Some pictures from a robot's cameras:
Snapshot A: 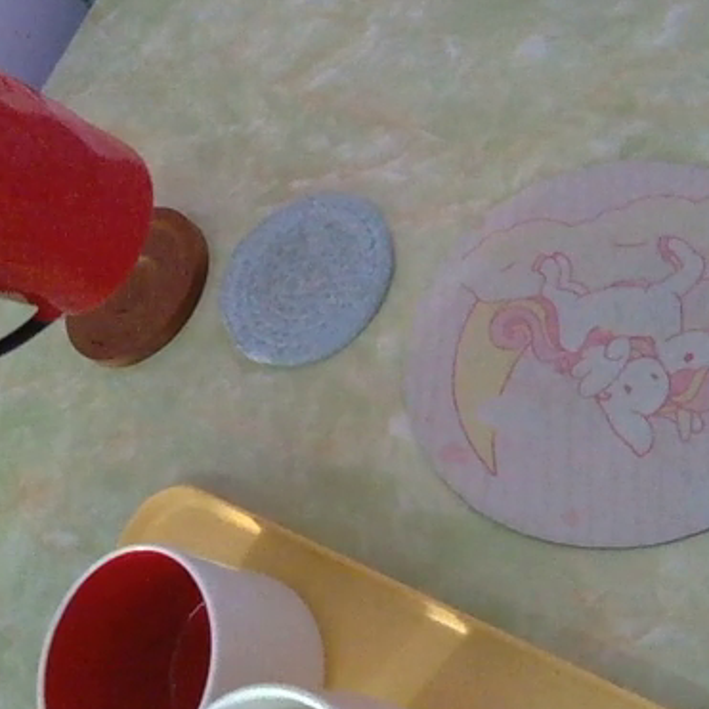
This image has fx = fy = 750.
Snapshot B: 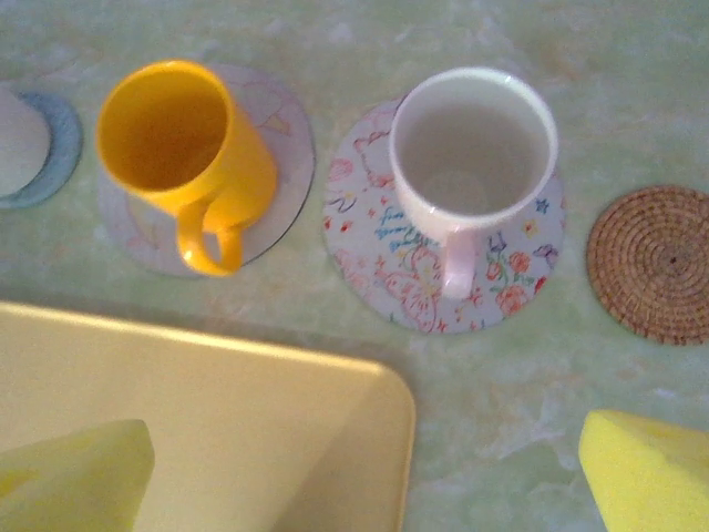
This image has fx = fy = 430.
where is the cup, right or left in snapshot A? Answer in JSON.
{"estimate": "left"}
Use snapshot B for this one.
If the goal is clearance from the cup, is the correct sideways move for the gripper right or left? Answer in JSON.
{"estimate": "left"}
